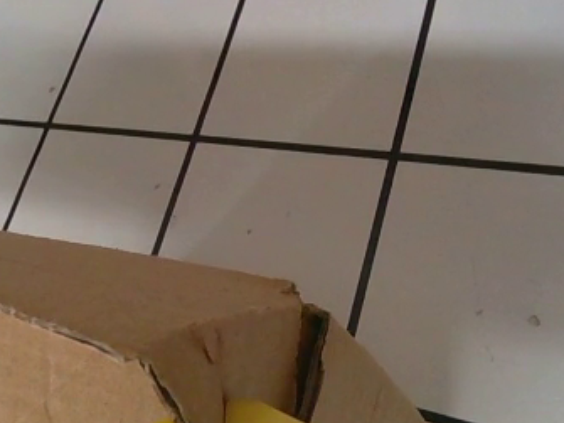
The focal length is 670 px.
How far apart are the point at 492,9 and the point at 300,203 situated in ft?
0.390

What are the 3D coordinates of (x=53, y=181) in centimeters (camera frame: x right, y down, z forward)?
(-12.5, -1.6, 35.0)

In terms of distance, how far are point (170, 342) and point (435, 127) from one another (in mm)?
233

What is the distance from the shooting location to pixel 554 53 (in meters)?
0.283

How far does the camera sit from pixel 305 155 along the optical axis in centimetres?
30.3

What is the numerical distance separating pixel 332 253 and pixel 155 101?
0.438ft

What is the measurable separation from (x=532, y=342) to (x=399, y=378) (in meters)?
0.047

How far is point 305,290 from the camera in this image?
27.8 cm

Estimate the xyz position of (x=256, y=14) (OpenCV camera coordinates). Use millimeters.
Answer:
(-14, -103, 347)

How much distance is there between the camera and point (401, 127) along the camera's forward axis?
0.960ft

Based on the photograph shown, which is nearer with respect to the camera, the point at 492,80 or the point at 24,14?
the point at 492,80

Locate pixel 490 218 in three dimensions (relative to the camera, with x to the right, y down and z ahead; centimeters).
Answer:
(7.9, 0.2, 26.5)

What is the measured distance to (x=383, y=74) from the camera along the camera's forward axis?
306 mm

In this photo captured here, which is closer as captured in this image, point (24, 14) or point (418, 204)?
point (418, 204)

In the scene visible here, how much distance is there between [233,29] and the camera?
0.348 m

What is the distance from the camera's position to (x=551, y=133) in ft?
0.885

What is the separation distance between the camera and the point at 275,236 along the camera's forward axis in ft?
0.960

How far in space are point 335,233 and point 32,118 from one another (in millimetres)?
202

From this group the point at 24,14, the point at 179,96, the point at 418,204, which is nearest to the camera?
the point at 418,204

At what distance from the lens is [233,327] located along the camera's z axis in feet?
0.286

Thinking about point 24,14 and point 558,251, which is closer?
point 558,251

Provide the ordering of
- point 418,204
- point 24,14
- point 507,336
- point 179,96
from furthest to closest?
point 24,14
point 179,96
point 418,204
point 507,336

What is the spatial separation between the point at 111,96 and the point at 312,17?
0.117 meters
